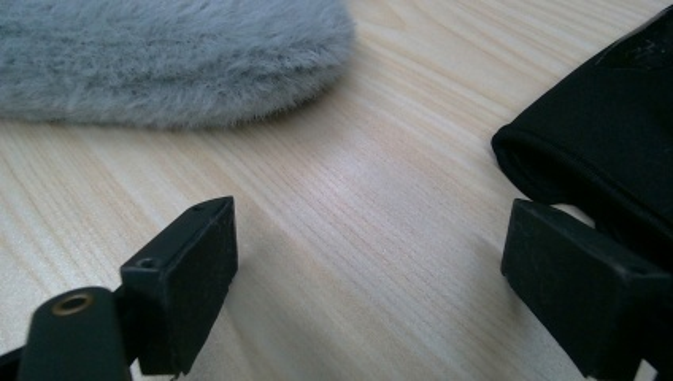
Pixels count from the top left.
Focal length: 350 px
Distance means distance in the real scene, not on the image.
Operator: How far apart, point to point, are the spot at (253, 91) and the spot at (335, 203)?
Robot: ~0.047 meters
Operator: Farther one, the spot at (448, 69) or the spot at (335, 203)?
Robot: The spot at (448, 69)
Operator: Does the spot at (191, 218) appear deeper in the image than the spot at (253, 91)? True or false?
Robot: False
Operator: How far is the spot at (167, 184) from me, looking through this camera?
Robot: ~0.119 meters
